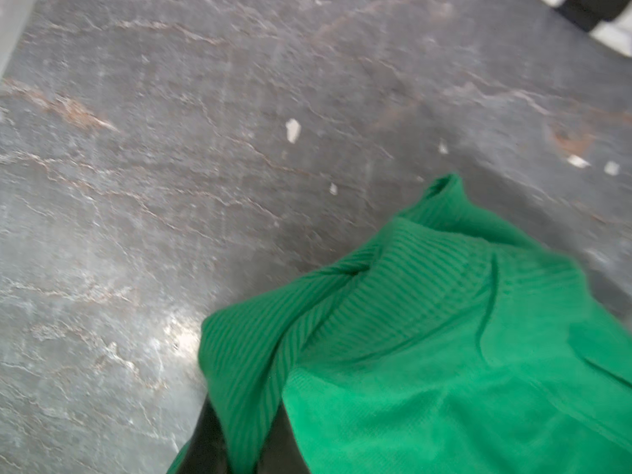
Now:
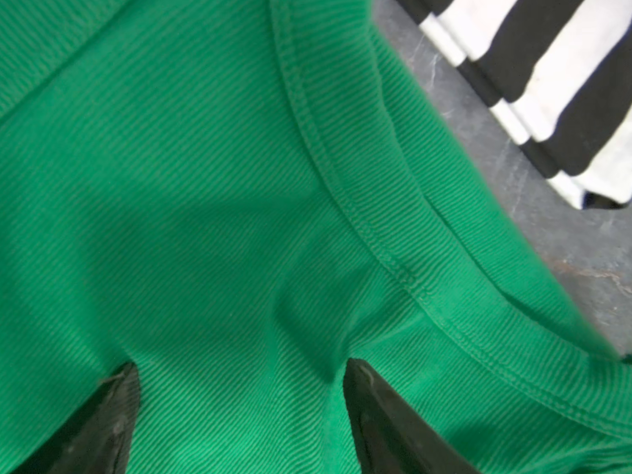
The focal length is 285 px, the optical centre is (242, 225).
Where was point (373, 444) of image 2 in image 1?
on the gripper
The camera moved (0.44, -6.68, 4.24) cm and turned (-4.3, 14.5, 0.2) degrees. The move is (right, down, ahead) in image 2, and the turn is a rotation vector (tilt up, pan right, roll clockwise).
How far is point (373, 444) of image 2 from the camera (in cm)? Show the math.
Same point in image 1: it moves with the camera, so can't triangulate
Depth by eye ≈ 8.4 cm
